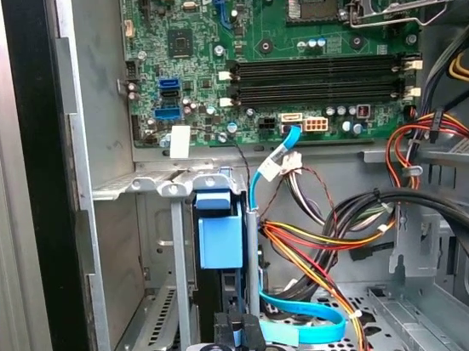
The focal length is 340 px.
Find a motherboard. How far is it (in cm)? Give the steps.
Position in the image: (241, 66)
Endpoints: (127, 69), (420, 69)
Apparent size = 420 - 127 = 293 px
Real size ≈ 23.8 cm
Depth = focal length * real size / apparent size = 340 * 23.8 / 293 = 27.6 cm
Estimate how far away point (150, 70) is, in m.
0.288
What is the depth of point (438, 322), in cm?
26.4
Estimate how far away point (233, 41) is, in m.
0.281
